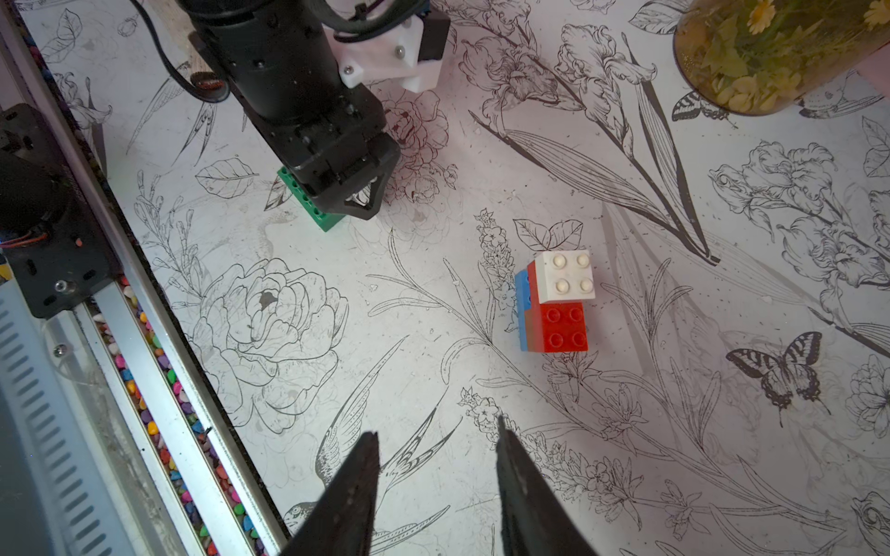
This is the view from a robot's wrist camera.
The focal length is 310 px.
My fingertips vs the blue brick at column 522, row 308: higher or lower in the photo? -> Lower.
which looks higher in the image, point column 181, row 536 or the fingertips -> The fingertips.
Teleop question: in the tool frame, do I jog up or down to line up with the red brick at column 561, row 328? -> Down.
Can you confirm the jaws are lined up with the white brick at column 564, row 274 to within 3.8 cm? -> No.
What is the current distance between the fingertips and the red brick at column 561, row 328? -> About 15.4 cm.
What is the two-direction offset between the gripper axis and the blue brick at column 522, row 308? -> Right 7.0 cm, then down 5.7 cm.
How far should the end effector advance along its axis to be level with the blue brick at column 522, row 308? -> About 16.4 cm.
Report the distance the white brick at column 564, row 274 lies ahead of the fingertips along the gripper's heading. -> About 12.5 cm.
